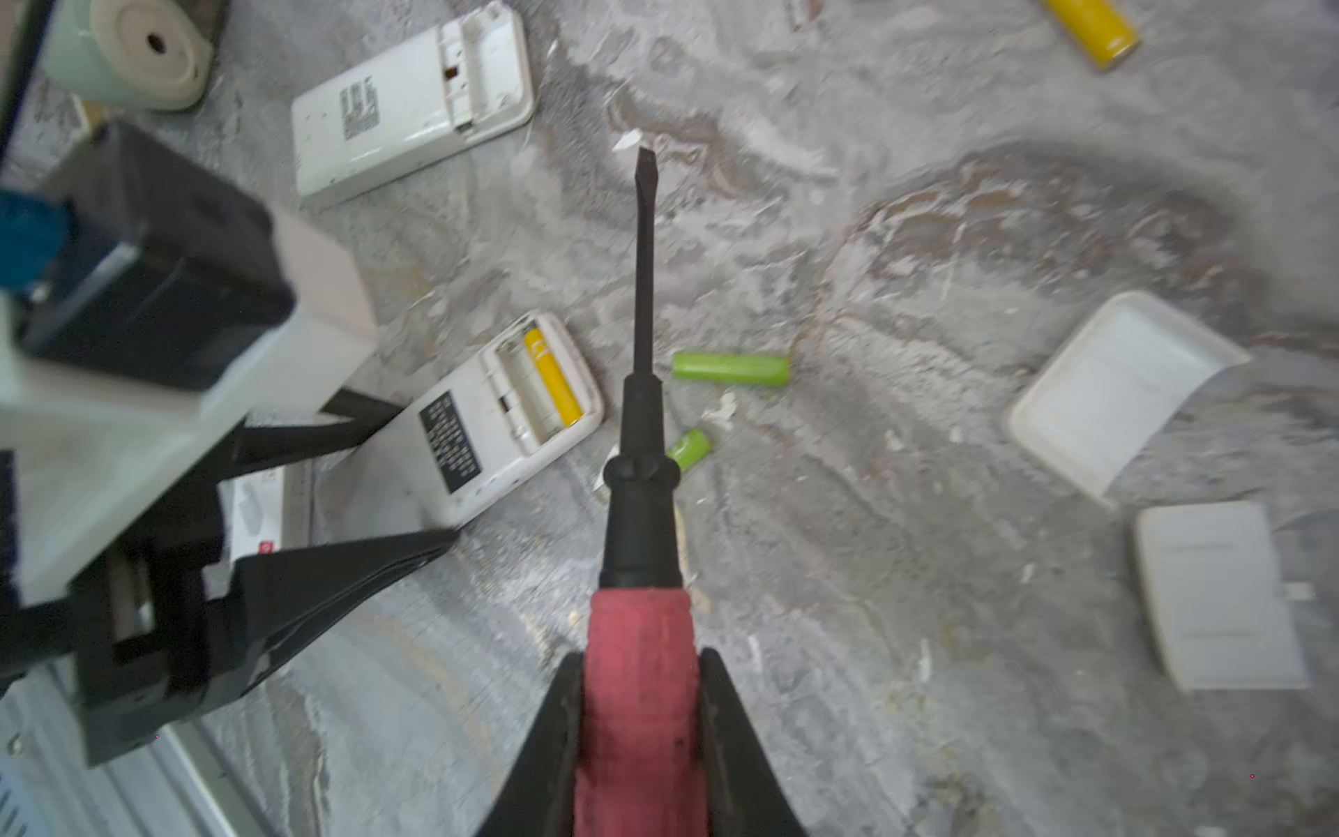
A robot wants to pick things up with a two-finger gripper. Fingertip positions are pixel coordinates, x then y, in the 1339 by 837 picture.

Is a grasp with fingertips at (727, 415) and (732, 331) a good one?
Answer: Yes

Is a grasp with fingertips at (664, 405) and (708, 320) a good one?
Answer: Yes

